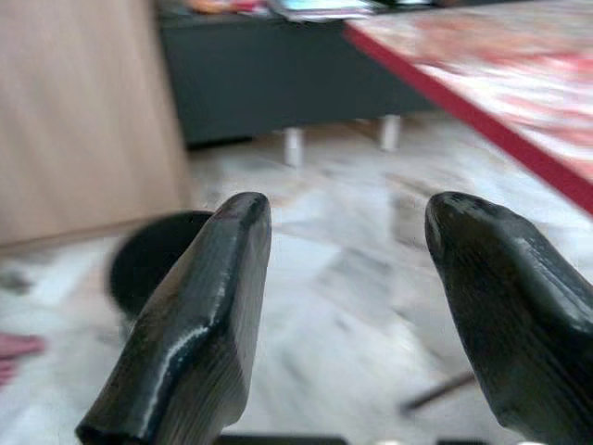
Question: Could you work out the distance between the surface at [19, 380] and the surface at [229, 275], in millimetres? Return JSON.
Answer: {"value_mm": 1012}

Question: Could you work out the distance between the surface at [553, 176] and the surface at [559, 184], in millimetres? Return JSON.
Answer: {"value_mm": 6}

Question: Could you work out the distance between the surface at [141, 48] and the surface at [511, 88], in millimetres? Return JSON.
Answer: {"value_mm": 759}

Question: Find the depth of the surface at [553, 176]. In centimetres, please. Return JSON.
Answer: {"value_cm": 23.6}

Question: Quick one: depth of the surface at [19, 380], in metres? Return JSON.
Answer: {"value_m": 0.812}

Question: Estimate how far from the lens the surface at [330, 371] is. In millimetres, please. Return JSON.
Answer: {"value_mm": 840}

